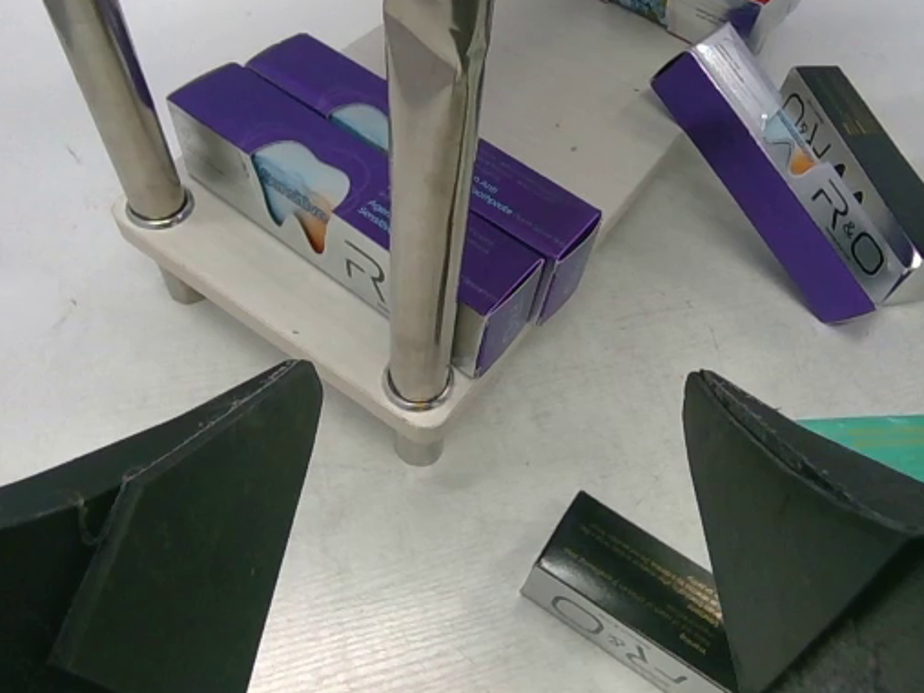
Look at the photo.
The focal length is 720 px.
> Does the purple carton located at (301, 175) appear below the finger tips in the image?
No
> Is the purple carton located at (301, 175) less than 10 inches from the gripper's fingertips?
Yes
